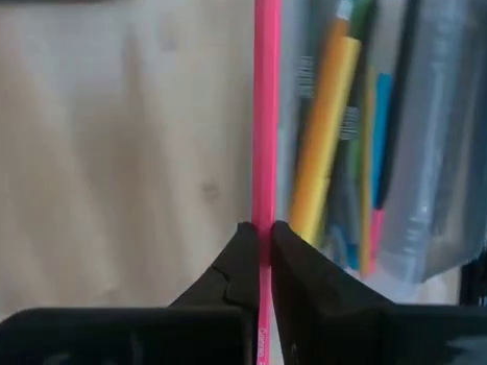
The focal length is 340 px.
I need to move sideways to line up with the yellow pencil near (343, 46), and the move is 5.0 cm right.
Depth-wise, along the approach, the yellow pencil near (343, 46) lies in front of the fingers by 9.2 cm.
